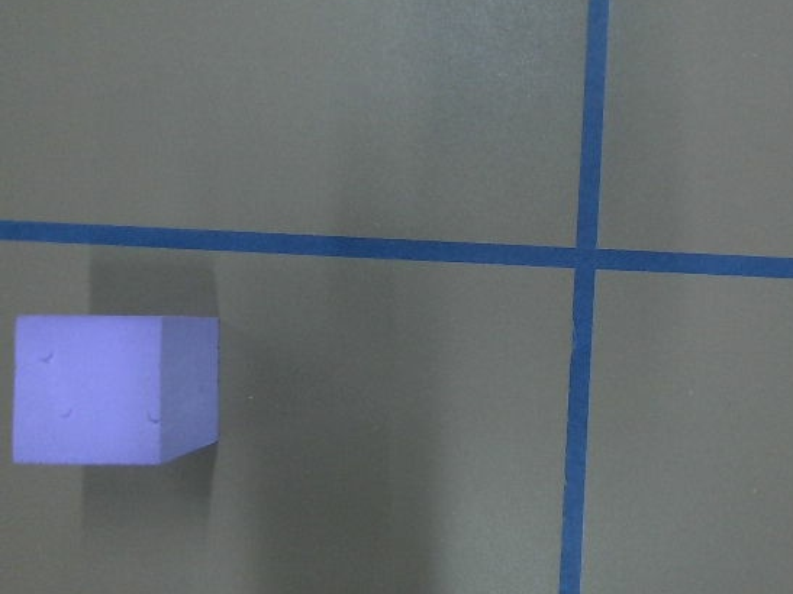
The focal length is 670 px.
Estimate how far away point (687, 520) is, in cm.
33.2
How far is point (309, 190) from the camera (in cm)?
33.9
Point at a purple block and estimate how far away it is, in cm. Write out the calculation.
Location: (113, 388)
Endpoints: (115, 316), (115, 464)
Size in pixels = 464 - 316 = 148 px
Real size ≈ 6.1 cm
Distance from the camera = focal length * real size / size in pixels = 670 * 6.1 / 148 = 27.6 cm
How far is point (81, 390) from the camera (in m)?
0.276
